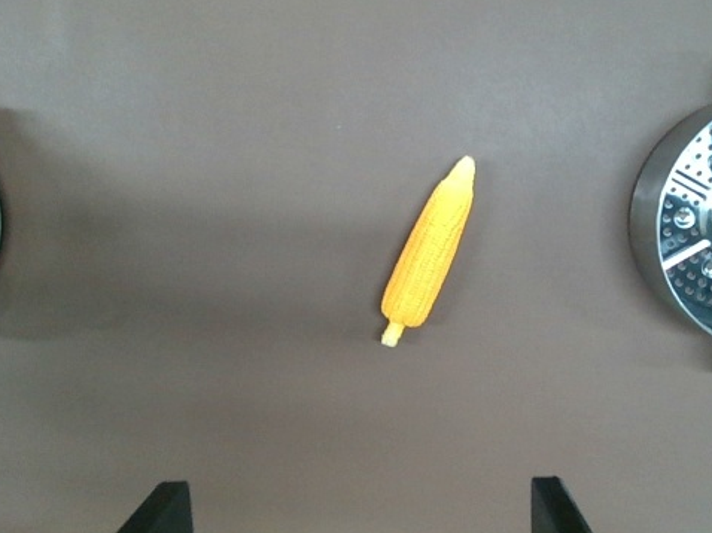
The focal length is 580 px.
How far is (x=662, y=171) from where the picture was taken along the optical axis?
1.657 feet

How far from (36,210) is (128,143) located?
0.436 ft

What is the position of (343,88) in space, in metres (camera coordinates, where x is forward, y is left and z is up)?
(0.584, 0.012, 0.178)

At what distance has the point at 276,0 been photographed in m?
0.577

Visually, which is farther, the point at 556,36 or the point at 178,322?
the point at 178,322

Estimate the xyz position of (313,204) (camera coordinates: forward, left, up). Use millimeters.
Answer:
(611, 43, 65)

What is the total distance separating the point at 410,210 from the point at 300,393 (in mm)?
241

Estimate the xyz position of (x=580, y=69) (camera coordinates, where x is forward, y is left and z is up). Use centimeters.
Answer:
(54.6, -21.8, 19.2)

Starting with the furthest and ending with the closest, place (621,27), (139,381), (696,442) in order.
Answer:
(139,381) → (696,442) → (621,27)

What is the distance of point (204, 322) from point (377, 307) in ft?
0.637

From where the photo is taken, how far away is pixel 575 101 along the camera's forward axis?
552 mm

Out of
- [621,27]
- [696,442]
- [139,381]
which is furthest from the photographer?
[139,381]

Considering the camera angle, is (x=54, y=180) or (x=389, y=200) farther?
(x=54, y=180)

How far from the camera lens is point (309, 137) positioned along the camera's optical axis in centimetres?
59.8

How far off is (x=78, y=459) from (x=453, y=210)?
53.7 cm

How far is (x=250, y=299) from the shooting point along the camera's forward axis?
641mm

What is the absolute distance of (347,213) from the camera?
1.996ft

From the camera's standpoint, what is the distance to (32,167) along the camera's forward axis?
0.648 metres

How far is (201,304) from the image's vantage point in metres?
0.651

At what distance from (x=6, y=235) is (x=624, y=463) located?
2.403ft

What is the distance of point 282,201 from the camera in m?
0.616

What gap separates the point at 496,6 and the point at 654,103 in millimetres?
180

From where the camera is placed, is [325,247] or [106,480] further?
[106,480]
